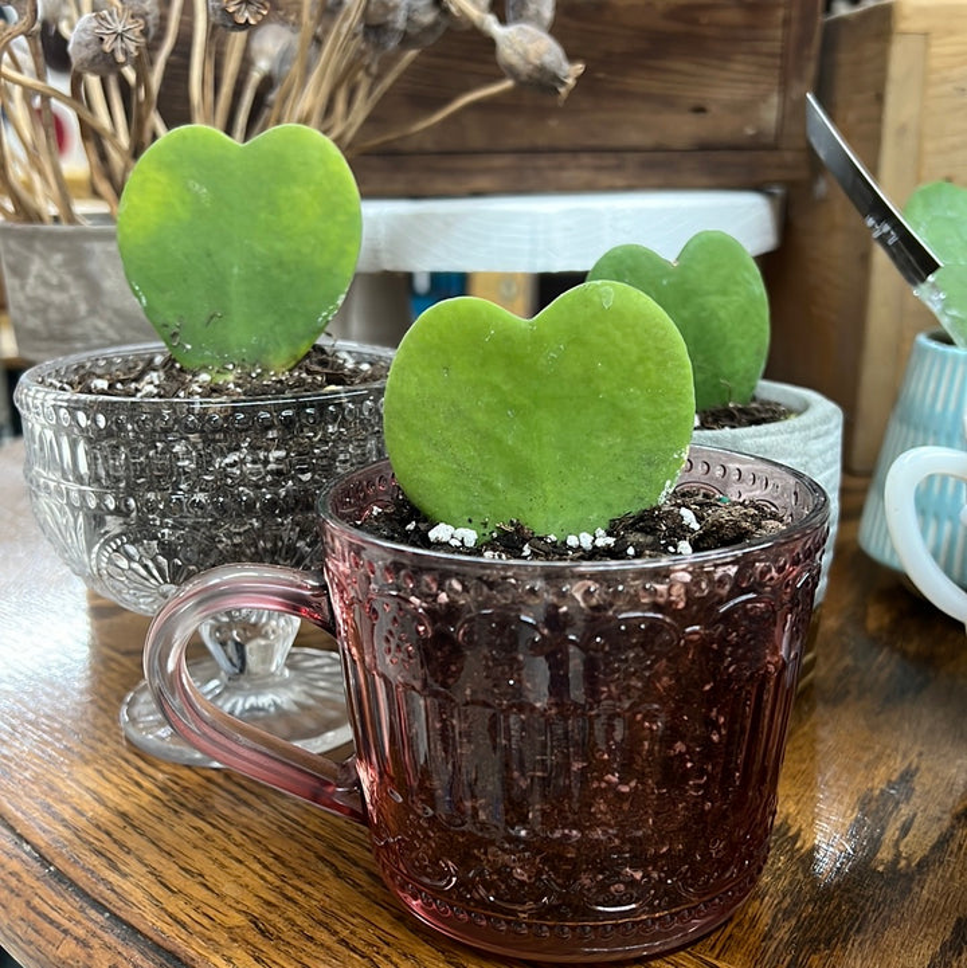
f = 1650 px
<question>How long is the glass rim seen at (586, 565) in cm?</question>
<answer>9.8</answer>
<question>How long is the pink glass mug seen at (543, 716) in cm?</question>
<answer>12.4</answer>
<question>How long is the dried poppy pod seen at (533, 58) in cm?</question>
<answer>3.0</answer>
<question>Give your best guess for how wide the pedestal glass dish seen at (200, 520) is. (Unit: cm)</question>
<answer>11.4</answer>
